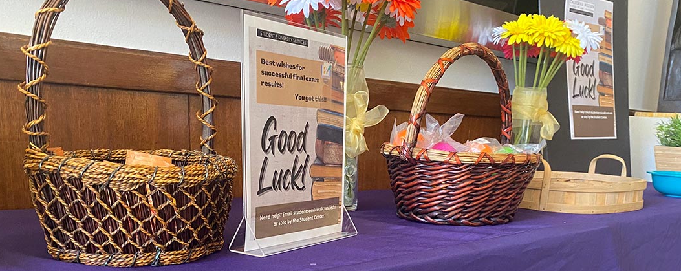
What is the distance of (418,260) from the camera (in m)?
0.54

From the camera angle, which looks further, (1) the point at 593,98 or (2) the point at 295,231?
(1) the point at 593,98

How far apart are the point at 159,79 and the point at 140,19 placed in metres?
0.12

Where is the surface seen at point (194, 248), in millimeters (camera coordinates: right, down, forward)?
(-147, 114, 510)

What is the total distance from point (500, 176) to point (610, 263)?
0.24m

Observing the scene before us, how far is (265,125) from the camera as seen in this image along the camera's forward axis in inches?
21.4

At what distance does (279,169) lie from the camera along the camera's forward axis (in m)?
0.56

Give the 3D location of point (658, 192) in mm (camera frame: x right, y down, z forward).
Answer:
(821, 147, 1280)

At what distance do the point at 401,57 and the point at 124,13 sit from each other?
2.26 feet

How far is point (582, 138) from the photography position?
5.02 feet

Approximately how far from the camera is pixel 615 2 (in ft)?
5.54

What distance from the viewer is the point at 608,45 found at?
165 centimetres

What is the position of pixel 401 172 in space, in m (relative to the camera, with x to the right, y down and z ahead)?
(0.09, 0.06, 0.77)

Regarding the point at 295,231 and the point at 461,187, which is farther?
the point at 461,187

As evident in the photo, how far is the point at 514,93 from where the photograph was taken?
120 centimetres

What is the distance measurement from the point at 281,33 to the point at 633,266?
2.31ft

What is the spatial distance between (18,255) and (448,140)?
0.61 m

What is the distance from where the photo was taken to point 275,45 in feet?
1.83

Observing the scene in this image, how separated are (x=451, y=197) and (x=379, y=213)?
152mm

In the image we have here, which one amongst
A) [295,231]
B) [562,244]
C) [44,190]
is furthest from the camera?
[562,244]

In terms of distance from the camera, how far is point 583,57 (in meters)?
1.54

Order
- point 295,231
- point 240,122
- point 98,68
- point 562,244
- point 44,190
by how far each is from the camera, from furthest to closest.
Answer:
point 240,122 → point 98,68 → point 562,244 → point 295,231 → point 44,190

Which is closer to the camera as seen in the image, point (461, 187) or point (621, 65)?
point (461, 187)
